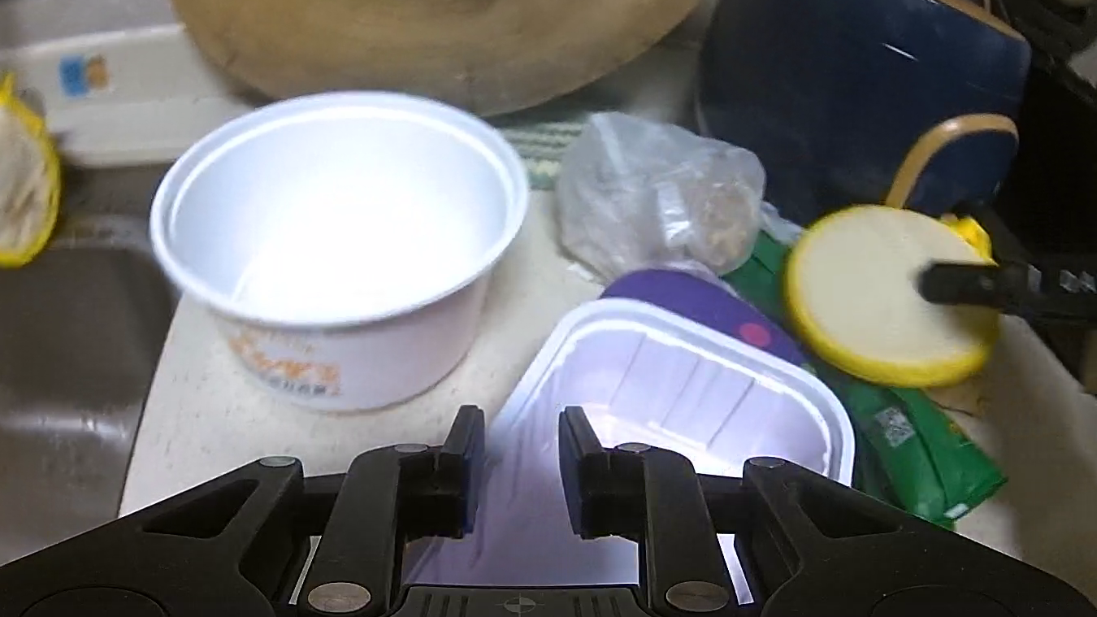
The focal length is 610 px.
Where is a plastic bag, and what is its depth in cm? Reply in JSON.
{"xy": [643, 193], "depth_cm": 27.7}
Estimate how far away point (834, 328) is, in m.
0.234
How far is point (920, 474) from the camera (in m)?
0.192
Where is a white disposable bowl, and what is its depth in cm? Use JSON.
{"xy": [341, 231], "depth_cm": 30.1}
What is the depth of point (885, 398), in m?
0.217
